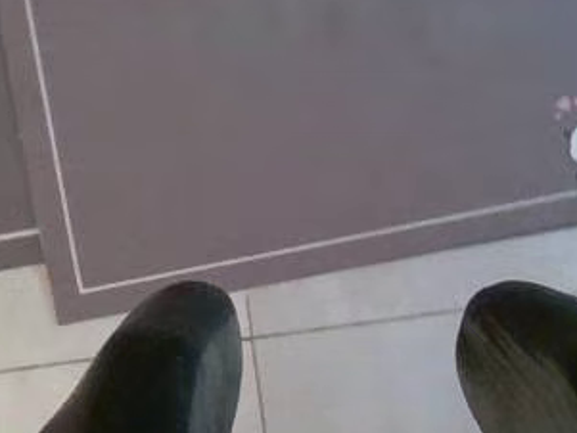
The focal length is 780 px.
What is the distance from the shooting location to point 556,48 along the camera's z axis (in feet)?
2.13

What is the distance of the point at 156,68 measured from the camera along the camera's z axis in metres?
0.67

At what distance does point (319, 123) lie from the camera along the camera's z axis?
656 mm

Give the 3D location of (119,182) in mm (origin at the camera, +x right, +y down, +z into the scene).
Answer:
(-142, -28, 663)

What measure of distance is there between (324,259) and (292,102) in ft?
0.44

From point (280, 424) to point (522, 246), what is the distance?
0.25 m

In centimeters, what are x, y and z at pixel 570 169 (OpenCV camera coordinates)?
(23.4, -3.9, 64.2)

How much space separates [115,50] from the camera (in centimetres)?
67.0

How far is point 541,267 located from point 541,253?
11mm

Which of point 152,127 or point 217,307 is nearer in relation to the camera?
point 217,307

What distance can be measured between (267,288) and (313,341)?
2.34 inches

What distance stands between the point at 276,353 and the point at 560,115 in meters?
0.31

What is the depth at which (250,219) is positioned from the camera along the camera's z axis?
25.79 inches

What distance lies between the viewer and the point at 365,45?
0.66 meters

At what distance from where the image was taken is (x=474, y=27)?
0.66 meters

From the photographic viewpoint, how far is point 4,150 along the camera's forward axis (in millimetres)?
672

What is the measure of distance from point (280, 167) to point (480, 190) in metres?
0.17

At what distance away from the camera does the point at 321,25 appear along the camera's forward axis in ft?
2.17

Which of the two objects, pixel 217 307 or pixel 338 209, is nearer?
pixel 217 307

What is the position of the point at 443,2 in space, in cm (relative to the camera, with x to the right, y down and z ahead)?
(13.0, -17.8, 65.8)
